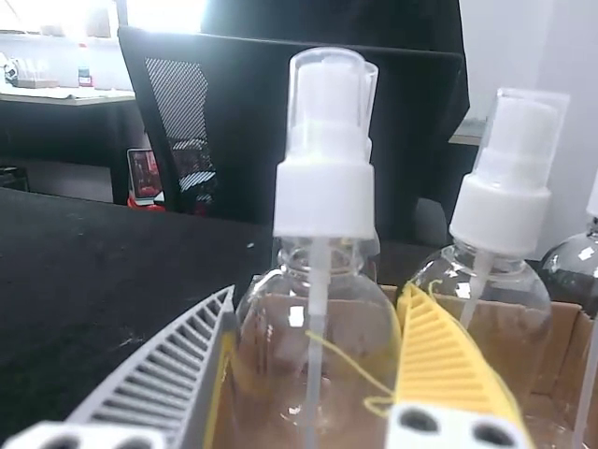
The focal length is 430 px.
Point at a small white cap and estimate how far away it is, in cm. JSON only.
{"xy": [503, 198], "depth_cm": 11.1}
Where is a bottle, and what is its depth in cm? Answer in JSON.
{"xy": [480, 278], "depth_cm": 12.1}
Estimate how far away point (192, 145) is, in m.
0.694
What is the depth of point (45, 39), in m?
2.349
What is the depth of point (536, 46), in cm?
147.1
